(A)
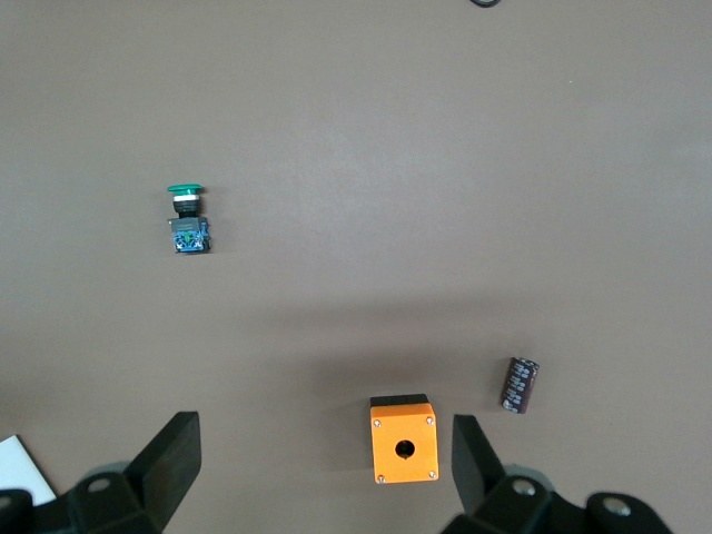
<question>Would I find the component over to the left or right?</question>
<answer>Left</answer>
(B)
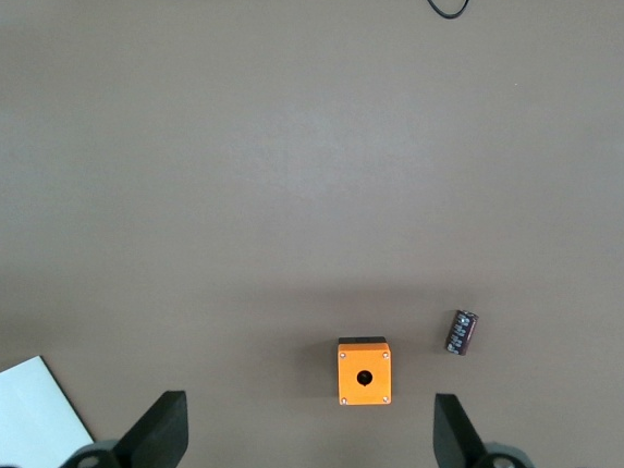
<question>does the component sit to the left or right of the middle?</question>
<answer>Right</answer>
